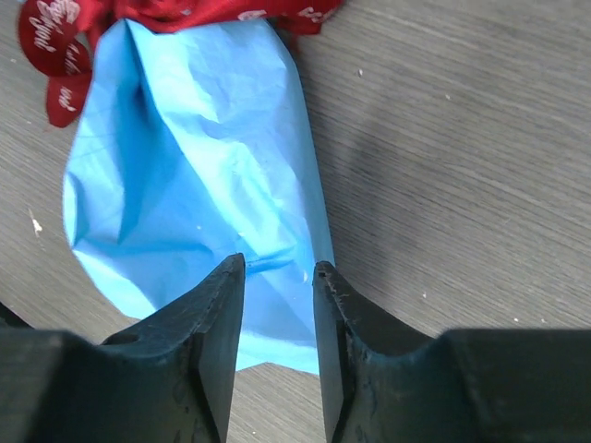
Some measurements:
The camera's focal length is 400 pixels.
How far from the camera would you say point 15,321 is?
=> About 361 mm.
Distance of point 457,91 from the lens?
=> About 191 mm.
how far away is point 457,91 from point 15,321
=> About 409 mm.
